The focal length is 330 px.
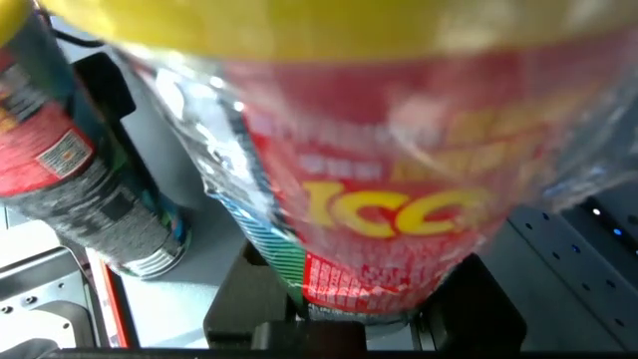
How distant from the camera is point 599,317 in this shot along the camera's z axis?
221 mm

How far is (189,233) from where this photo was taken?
26.4cm

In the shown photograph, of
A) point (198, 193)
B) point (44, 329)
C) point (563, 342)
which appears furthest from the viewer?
point (44, 329)

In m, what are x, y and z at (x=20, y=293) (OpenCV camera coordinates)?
(-0.380, 0.147, 0.414)

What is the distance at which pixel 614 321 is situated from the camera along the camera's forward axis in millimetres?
216

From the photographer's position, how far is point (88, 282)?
435 millimetres

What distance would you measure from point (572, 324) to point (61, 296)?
21.36 inches

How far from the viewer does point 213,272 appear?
25.7cm

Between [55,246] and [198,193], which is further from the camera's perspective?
[55,246]

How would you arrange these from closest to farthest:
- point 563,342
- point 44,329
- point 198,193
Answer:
point 563,342 < point 198,193 < point 44,329

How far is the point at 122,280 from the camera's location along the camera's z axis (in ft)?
0.86

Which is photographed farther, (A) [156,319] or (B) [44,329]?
(B) [44,329]

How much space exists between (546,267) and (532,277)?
1.3 centimetres

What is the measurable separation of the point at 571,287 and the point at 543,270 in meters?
0.02

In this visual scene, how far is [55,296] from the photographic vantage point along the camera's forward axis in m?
0.41

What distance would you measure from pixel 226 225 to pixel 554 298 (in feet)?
0.83

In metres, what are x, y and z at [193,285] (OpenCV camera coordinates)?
(-0.097, 0.084, 0.254)

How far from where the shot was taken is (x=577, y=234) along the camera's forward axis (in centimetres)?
22.4

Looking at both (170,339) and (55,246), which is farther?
(55,246)

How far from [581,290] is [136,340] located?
0.32 meters

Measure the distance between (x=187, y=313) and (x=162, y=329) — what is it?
0.068 feet

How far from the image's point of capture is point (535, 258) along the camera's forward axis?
0.24 metres

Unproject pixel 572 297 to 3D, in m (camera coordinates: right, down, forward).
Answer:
(0.181, 0.085, 0.230)
